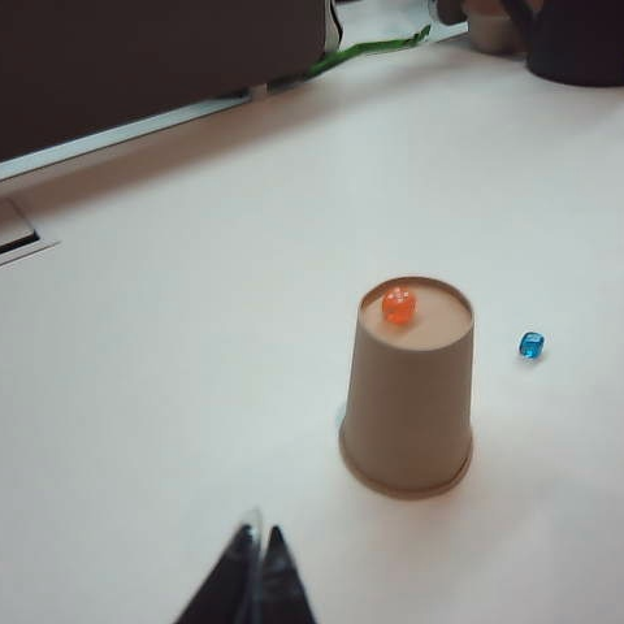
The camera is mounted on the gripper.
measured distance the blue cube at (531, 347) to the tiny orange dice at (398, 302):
14.4 cm
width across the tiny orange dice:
1.5 cm
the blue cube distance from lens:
36.8 cm
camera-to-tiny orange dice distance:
26.5 cm
